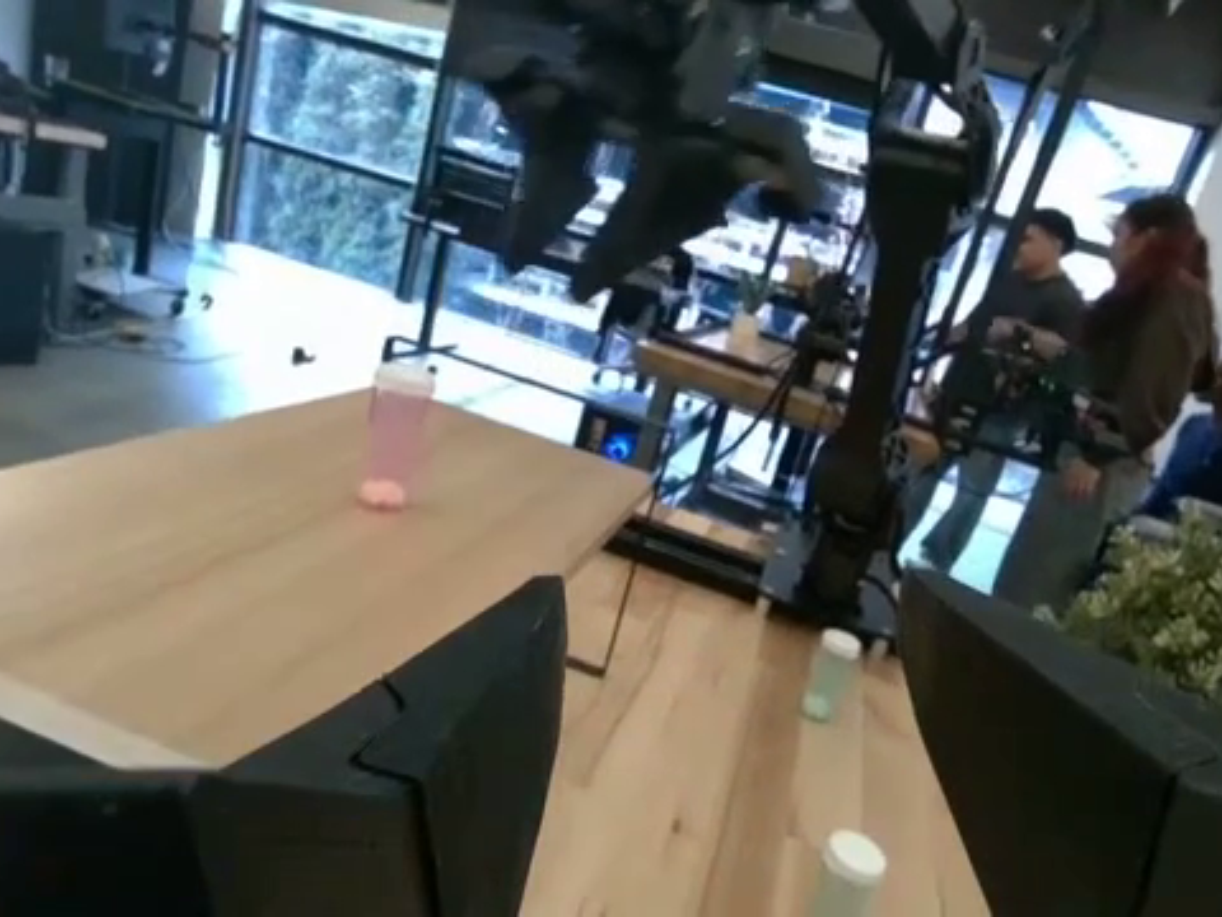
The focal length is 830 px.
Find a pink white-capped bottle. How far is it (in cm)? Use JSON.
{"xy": [406, 383], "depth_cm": 34.5}
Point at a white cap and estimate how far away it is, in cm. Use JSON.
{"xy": [854, 857], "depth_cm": 36.7}
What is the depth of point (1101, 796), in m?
0.065
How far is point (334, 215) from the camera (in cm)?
441.7
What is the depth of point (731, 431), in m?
3.220
